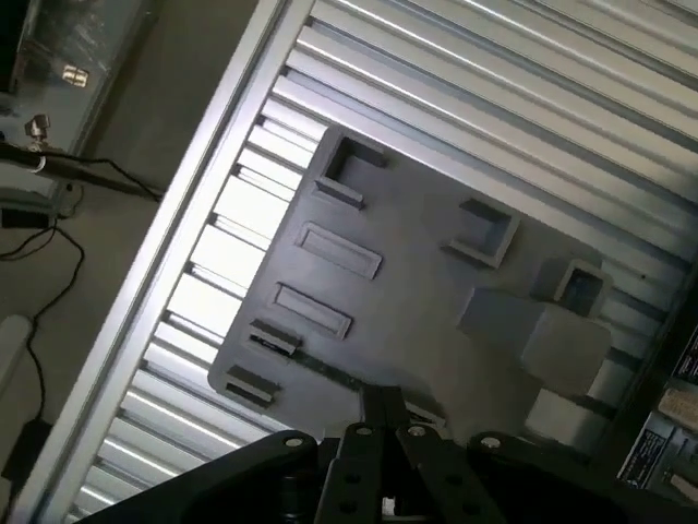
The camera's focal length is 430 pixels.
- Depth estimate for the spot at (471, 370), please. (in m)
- The depth is 0.302 meters.
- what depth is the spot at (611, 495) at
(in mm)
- Estimated at 80 millimeters.
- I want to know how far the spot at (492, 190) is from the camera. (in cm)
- Its depth is about 30.7 centimeters.
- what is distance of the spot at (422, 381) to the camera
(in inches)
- Looks like 11.9 inches.
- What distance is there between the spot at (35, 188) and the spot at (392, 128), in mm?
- They're about 1083 millimeters apart.
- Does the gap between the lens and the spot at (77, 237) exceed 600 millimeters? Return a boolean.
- True
